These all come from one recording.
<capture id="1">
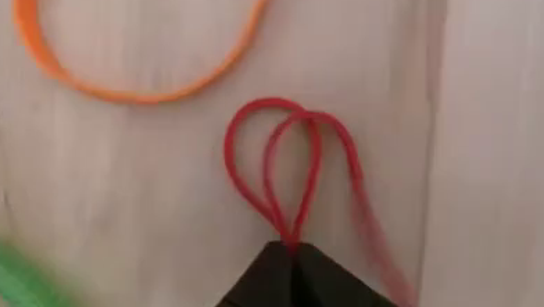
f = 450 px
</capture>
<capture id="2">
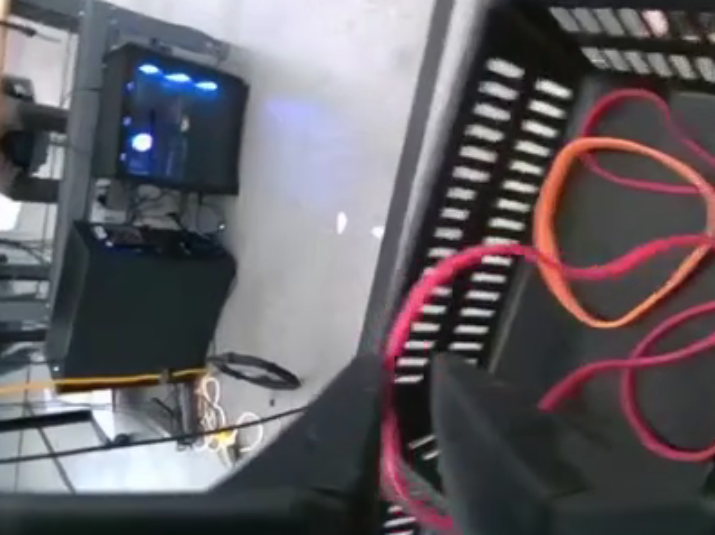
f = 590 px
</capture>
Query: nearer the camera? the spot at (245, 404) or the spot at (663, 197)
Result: spot at (663, 197)
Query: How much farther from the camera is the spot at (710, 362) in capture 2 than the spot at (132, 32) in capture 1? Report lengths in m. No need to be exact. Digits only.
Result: 0.07
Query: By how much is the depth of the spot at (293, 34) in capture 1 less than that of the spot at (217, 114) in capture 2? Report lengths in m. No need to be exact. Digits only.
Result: 2.16
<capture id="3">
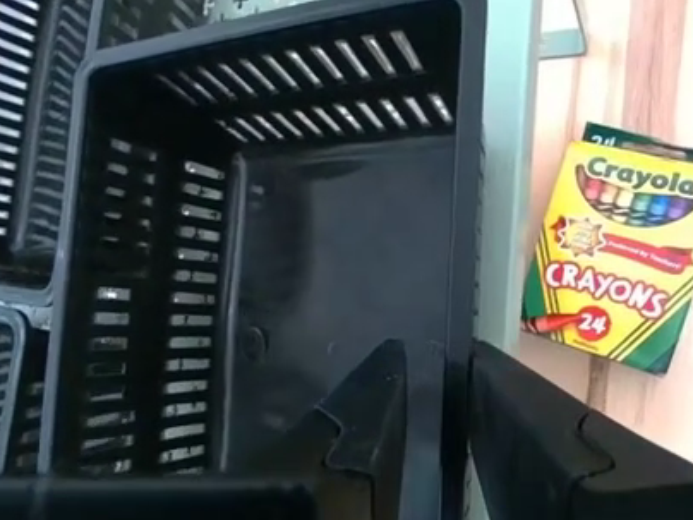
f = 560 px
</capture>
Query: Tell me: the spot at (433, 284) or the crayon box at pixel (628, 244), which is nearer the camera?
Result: spot at (433, 284)
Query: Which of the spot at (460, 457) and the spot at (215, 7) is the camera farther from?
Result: spot at (215, 7)
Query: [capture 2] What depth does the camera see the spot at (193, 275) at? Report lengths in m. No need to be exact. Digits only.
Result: 2.18
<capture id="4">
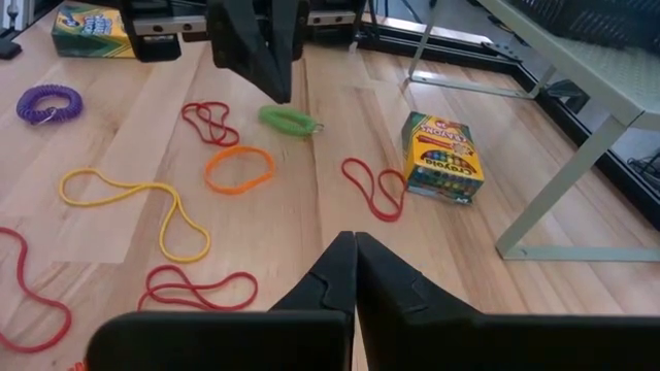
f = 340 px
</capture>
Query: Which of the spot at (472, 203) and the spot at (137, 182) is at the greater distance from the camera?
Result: spot at (472, 203)
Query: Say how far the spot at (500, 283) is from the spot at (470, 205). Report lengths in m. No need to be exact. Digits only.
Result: 0.09
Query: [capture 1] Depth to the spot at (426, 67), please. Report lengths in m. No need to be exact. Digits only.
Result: 0.10
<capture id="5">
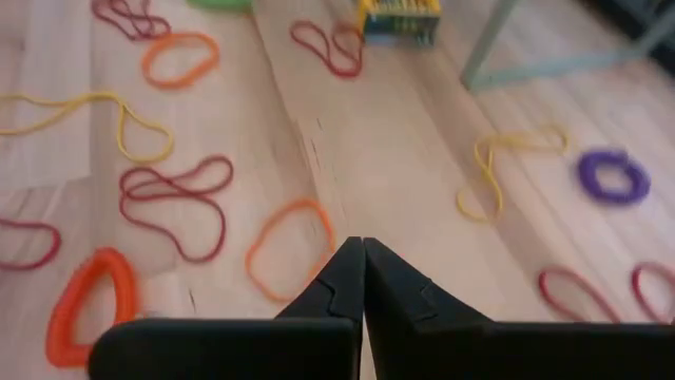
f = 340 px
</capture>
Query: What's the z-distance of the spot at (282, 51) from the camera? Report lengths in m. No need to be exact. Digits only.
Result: 0.30
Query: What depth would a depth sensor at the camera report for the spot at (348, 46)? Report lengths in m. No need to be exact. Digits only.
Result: 0.31
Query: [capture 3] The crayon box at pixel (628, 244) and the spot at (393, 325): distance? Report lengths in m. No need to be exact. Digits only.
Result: 0.15
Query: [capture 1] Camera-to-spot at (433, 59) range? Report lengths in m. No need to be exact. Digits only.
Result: 0.10
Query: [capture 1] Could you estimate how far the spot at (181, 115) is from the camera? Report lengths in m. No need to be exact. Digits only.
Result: 0.11
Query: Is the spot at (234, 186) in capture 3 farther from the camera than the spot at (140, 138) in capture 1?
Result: Yep
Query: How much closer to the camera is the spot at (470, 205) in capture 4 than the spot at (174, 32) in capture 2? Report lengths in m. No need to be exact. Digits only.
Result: 1.97
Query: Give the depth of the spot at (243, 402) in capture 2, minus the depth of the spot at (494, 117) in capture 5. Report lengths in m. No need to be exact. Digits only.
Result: 1.92
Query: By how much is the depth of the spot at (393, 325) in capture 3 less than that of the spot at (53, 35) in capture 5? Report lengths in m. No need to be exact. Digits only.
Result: 0.12
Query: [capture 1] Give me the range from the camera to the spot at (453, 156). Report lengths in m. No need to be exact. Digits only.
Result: 0.11
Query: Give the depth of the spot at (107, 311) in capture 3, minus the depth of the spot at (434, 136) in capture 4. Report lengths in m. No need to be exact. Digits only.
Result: -0.20
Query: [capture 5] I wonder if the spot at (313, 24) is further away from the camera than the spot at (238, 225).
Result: Yep
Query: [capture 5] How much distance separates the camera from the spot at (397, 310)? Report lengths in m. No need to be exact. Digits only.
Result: 0.07
